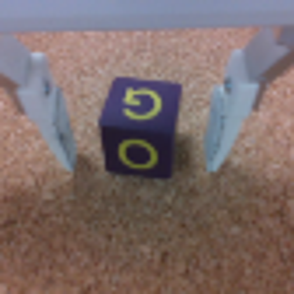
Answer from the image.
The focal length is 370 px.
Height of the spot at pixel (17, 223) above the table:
0 mm
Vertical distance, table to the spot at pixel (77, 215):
0 mm
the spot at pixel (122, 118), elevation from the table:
34 mm
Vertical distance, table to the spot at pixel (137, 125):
34 mm
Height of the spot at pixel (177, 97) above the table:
35 mm
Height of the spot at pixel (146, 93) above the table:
35 mm
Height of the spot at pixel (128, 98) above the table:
35 mm
